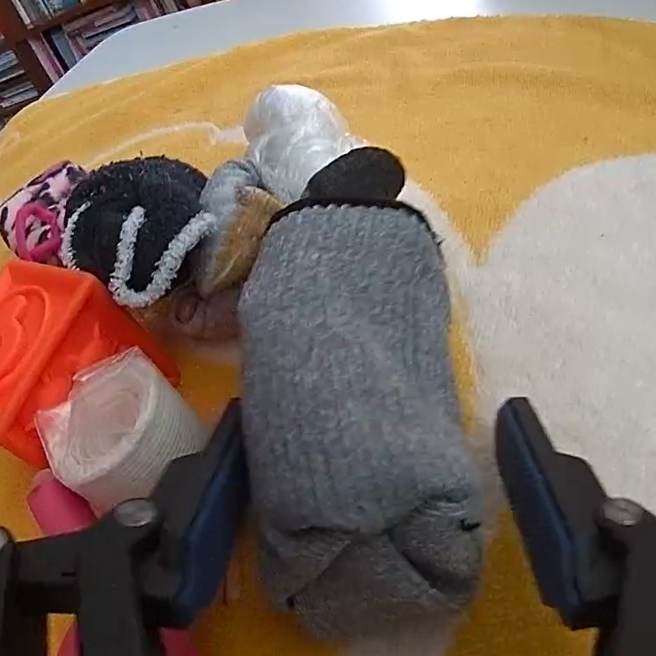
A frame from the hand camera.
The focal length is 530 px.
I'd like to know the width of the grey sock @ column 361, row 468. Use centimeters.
4.1cm
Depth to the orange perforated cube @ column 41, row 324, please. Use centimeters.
12.4cm
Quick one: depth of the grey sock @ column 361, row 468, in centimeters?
7.8cm
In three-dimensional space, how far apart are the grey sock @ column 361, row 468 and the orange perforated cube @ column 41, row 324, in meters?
0.102m
